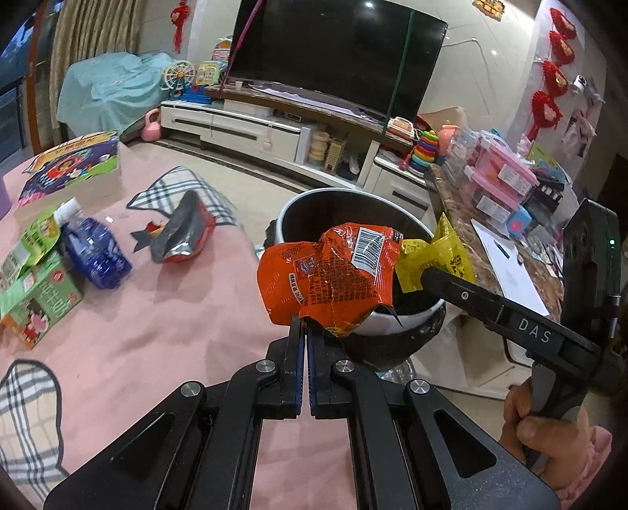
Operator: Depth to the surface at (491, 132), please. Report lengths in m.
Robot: The surface at (491, 132) sits about 0.959 meters away.
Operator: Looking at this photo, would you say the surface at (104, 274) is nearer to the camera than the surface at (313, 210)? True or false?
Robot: True.
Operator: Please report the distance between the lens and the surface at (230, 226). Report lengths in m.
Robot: The camera is 0.256 meters from the surface at (230, 226).
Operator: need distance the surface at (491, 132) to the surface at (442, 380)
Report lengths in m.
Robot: That's roughly 1.380 meters.
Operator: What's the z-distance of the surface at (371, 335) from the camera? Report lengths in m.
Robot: Around 0.192 meters.
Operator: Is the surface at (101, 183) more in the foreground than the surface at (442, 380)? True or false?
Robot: True.
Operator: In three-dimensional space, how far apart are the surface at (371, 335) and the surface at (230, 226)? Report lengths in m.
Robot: roughly 0.180 meters
